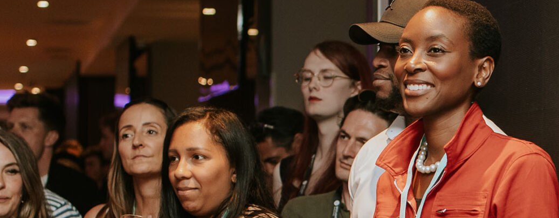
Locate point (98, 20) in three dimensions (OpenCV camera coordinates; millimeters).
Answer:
(-2402, -1173, 13626)

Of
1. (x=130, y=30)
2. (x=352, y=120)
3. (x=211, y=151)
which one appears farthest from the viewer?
(x=130, y=30)

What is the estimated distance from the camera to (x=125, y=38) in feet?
44.0

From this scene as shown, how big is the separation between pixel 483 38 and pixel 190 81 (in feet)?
37.2

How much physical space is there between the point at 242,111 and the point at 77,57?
35.8 feet

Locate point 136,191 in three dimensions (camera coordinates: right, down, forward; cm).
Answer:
(-49, 29, 350)

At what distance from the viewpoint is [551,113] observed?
276 centimetres

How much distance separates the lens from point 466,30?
7.20 ft

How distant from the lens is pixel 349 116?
342cm

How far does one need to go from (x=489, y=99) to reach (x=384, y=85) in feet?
1.72

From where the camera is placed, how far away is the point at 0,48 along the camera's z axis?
15813mm

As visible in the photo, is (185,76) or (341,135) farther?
(185,76)

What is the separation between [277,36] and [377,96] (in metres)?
3.67

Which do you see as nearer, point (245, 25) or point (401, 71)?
point (401, 71)

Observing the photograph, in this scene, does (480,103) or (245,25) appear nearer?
(480,103)

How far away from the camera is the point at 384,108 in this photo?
270 centimetres

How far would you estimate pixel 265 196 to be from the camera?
2.81m

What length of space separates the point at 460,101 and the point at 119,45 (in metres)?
12.1

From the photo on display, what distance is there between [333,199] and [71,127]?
16.0 m

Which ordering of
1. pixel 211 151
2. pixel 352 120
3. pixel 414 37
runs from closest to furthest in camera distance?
pixel 414 37 < pixel 211 151 < pixel 352 120

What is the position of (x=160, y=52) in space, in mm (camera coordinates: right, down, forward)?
(-1565, -747, 13471)

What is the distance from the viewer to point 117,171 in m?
3.52

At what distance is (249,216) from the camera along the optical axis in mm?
2643
